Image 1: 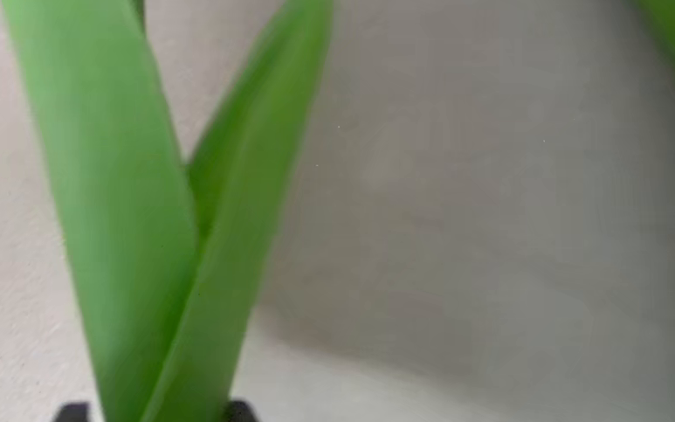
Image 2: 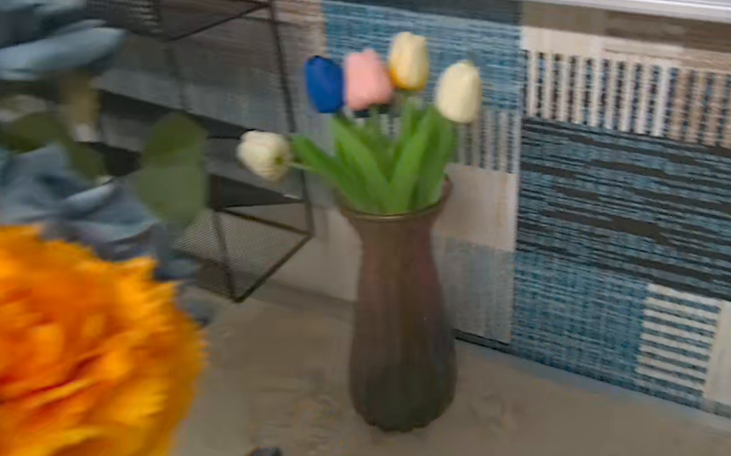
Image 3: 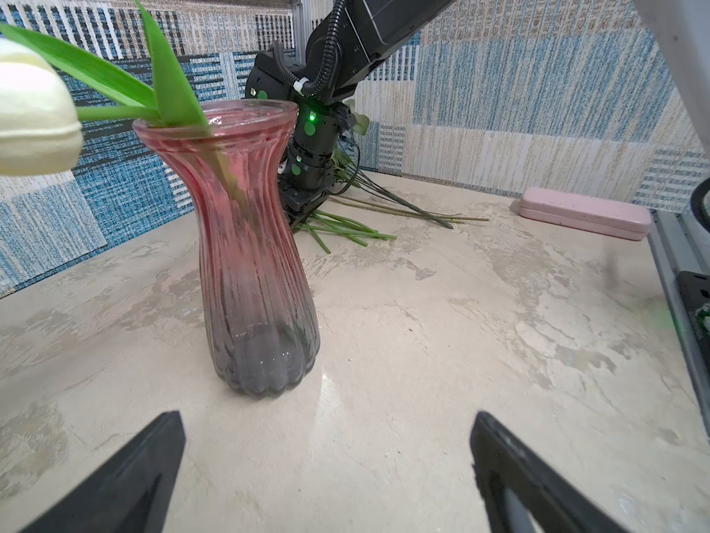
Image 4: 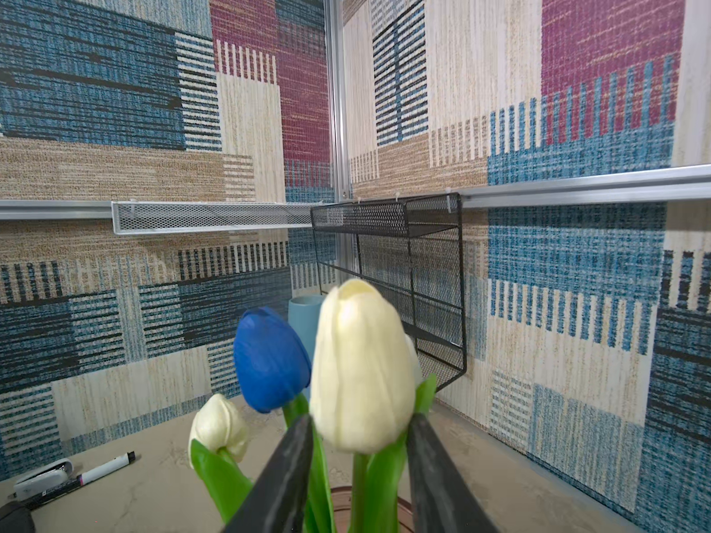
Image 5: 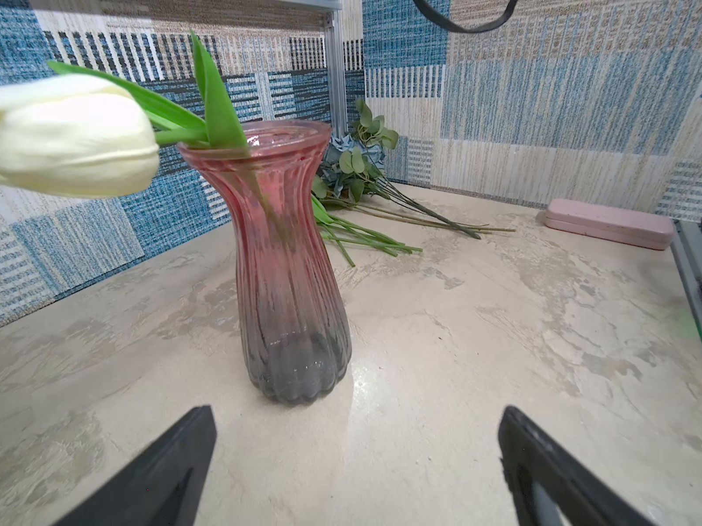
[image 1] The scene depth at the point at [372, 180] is 12.0 centimetres.
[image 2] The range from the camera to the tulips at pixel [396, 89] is 46.3 centimetres.
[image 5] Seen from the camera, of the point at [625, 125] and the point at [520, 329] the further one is the point at [625, 125].
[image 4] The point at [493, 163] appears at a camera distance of 47.4 centimetres.
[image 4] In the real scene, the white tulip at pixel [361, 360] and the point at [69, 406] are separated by 75.8 centimetres, point to point.
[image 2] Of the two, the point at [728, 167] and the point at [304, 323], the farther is the point at [304, 323].
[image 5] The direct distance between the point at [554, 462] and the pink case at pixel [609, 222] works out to 55.2 centimetres.
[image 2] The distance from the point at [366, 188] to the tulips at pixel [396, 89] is 7.9 centimetres.
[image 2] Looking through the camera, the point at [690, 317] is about 51.4 centimetres away.
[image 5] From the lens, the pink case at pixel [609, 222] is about 47.0 centimetres away.
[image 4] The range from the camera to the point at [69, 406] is 57.3 centimetres.
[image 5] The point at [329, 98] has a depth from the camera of 80.8 centimetres.
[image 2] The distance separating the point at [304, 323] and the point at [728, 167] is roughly 48.5 centimetres.
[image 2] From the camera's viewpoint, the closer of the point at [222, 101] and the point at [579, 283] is the point at [579, 283].
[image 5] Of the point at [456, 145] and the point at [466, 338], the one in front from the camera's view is the point at [466, 338].
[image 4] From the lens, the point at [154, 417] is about 65.3 centimetres away.
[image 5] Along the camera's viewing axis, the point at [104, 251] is 50.0 centimetres out.
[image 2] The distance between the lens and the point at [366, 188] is 48.2 centimetres.
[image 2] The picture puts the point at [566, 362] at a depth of 61.7 centimetres.
